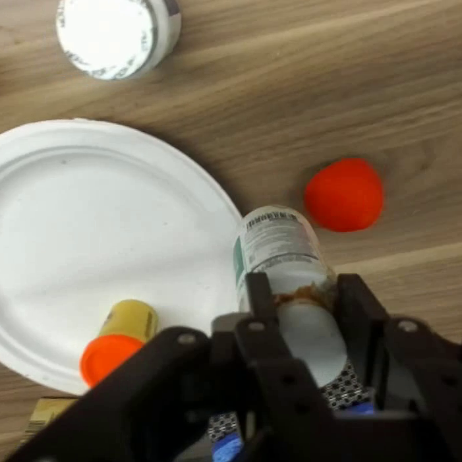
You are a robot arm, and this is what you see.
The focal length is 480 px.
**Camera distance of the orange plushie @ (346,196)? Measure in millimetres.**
278 mm

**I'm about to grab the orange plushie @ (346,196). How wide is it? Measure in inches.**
1.8 in

